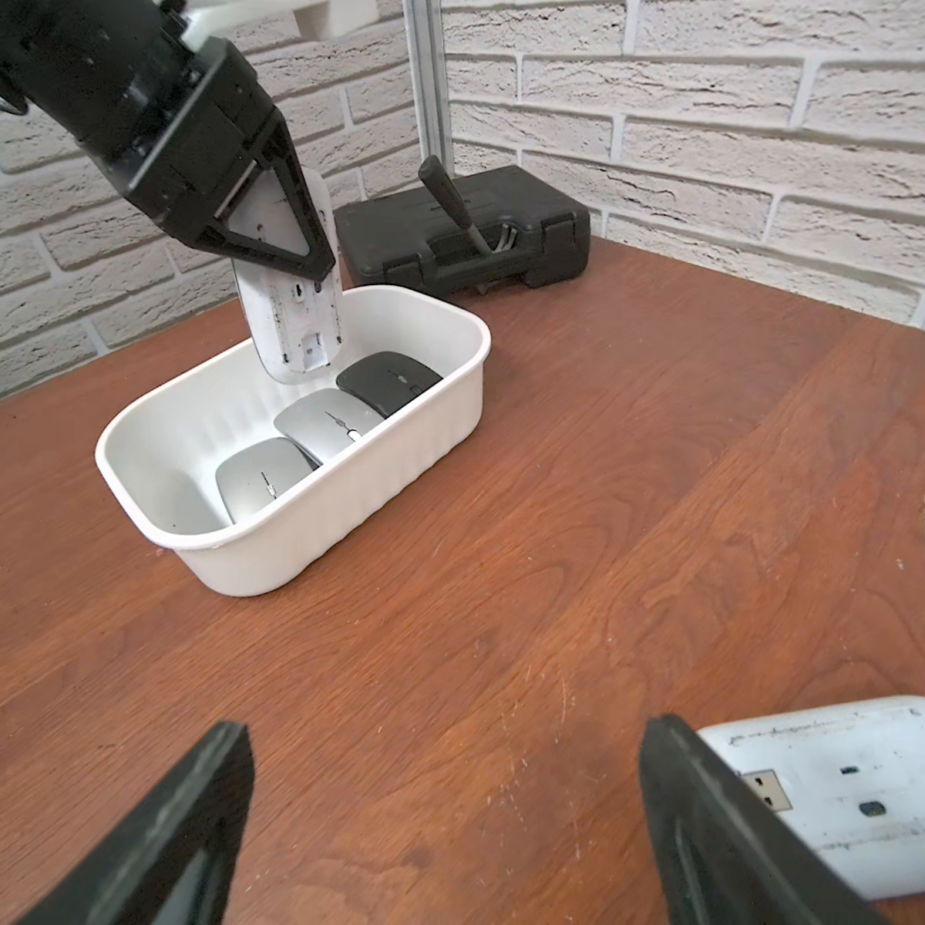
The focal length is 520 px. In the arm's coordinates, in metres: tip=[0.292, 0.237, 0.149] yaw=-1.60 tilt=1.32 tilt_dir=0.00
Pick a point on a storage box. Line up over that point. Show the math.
Storage box: at (294, 520)
Going straight down, the gripper lands at: (493, 918)
Error right in the picture ≈ -0.095 m
Error up in the picture ≈ 0.146 m
Picture right, in the arm's axes = (cos(yaw), sin(yaw)) = (cos(-1.60), sin(-1.60)) = (-0.029, -1.000)
Picture up, in the arm's axes = (-sin(yaw), cos(yaw)) = (1.000, -0.029)
Move = error right × picture right + error up × picture up = -0.095 × (-0.029, -1.000) + 0.146 × (1.000, -0.029) = (0.149, 0.091) m
Target = tip + move = (0.292, 0.237) + (0.149, 0.091) = (0.441, 0.328) m
Distance to move = √(0.149² + 0.091²) = 0.175 m
Lined up to begin with (within 0.02 m)? 0.175 ≥ 0.02, so no
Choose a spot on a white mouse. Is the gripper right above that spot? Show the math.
White mouse: at (294, 328)
Going straight down, the gripper lands at: (493, 918)
Error right in the picture ≈ -0.107 m
Error up in the picture ≈ 0.257 m
Picture right, in the arm's axes = (cos(yaw), sin(yaw)) = (cos(-1.60), sin(-1.60)) = (-0.029, -1.000)
Picture up, in the arm's axes = (-sin(yaw), cos(yaw)) = (1.000, -0.029)
Move = error right × picture right + error up × picture up = -0.107 × (-0.029, -1.000) + 0.257 × (1.000, -0.029) = (0.260, 0.100) m
Target = tip + move = (0.292, 0.237) + (0.260, 0.100) = (0.552, 0.337) m
Distance to move = √(0.260² + 0.100²) = 0.279 m
Lined up (within 0.02 m)? 0.279 ≥ 0.02, so no
